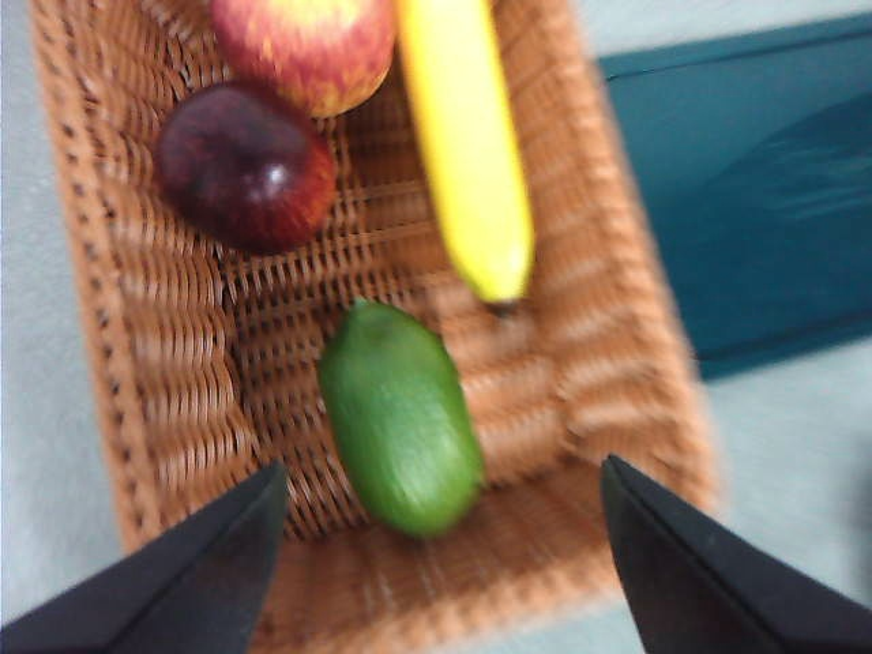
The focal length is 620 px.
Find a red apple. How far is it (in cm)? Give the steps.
Position in the image: (305, 44)
Opposite edges: (228, 59), (391, 59)
Size in the image = 391 - 228 = 163 px
True size ≈ 6.2 cm
Depth = focal length * true size / size in the image = 620 * 6.2 / 163 = 23.6 cm
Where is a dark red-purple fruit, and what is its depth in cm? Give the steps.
Position in the image: (244, 166)
Opposite edges: (203, 231), (289, 107)
Size in the image = sqrt((289 - 203)^2 + (231 - 107)^2) = 151 px
True size ≈ 5.4 cm
Depth = focal length * true size / size in the image = 620 * 5.4 / 151 = 22.2 cm
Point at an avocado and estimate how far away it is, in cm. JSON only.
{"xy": [401, 417], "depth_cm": 20.9}
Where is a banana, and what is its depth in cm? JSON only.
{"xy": [468, 151], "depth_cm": 24.4}
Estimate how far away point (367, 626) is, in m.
0.195
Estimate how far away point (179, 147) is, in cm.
21.6
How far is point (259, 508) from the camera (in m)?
0.106
